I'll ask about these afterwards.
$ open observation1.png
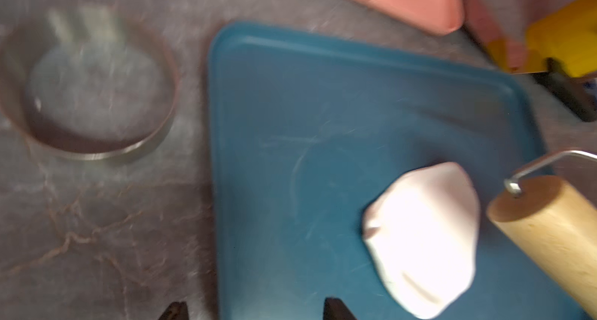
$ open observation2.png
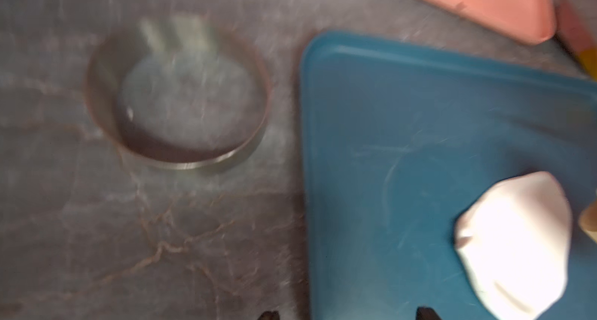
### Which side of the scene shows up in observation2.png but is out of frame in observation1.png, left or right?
left

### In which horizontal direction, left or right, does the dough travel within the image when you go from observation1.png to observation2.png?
right

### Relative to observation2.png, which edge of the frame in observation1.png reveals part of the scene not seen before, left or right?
right

